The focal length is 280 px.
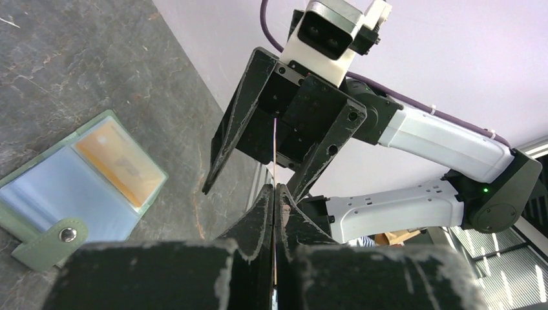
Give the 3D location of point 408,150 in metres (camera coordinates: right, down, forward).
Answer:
(0.169, -0.007, 0.360)

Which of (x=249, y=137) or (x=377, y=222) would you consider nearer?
(x=249, y=137)

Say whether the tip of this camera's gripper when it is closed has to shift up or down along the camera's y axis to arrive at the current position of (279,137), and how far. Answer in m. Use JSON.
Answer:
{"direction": "up", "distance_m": 0.036}

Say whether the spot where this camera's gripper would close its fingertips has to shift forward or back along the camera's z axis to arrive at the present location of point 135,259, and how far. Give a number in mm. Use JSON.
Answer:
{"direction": "back", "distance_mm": 117}

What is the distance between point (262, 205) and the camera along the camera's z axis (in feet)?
0.359

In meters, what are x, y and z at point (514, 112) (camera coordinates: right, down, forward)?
(0.575, -0.107, 0.674)

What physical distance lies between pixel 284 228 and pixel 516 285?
212.75 inches

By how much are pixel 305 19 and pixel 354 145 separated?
538 mm

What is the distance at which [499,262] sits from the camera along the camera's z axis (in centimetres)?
418.0

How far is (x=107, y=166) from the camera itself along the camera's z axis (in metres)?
0.274

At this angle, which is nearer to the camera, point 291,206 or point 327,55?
point 291,206

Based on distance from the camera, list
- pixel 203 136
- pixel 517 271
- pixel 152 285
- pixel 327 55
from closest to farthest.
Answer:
pixel 152 285 < pixel 327 55 < pixel 203 136 < pixel 517 271

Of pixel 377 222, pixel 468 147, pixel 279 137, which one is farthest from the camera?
pixel 377 222

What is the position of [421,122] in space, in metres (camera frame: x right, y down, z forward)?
(0.174, -0.041, 0.339)

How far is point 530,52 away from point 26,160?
882mm

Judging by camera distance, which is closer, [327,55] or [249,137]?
[327,55]

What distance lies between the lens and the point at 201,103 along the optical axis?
22.03 inches

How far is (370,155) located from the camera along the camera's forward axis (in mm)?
738

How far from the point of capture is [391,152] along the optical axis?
0.733m

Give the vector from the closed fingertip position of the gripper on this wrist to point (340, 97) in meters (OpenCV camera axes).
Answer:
(0.056, -0.069, 0.092)

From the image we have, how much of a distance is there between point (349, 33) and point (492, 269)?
17.823 ft

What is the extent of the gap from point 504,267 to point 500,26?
16.252 feet

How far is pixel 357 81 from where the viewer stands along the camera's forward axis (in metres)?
0.347

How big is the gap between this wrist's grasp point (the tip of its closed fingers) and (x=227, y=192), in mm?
368

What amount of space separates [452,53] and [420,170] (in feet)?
0.995

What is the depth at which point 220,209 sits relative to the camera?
0.456m

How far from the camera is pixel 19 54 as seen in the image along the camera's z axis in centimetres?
25.1
